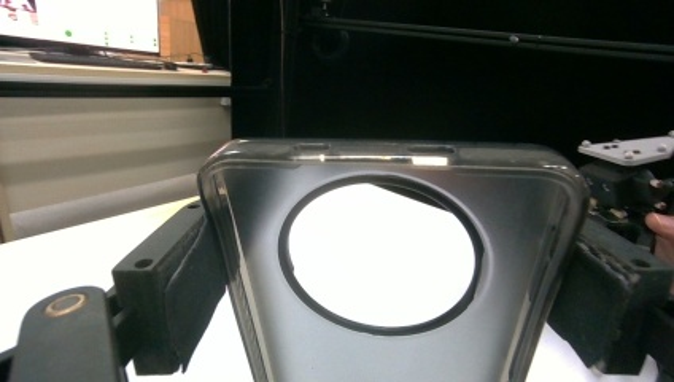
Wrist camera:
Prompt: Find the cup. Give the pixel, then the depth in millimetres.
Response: no cup in this image

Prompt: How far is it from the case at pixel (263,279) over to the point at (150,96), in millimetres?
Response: 1204 millimetres

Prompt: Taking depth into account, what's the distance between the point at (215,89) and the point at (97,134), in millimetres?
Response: 498 millimetres

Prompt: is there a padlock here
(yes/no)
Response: no

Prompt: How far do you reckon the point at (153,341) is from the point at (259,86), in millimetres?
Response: 1502 millimetres

